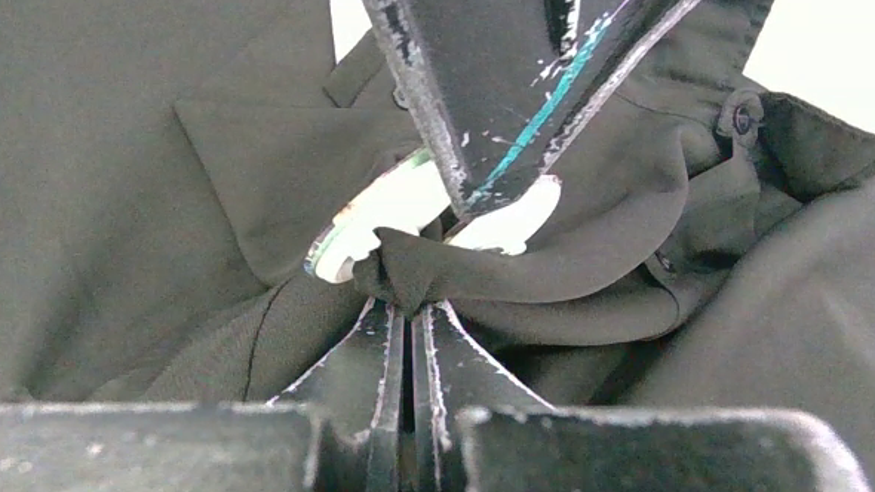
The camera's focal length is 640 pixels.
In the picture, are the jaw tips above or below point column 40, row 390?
above
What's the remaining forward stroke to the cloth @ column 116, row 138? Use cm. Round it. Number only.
9
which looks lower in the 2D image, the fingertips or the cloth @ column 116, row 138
the fingertips
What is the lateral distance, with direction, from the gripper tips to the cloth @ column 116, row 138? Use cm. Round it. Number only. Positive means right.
-11
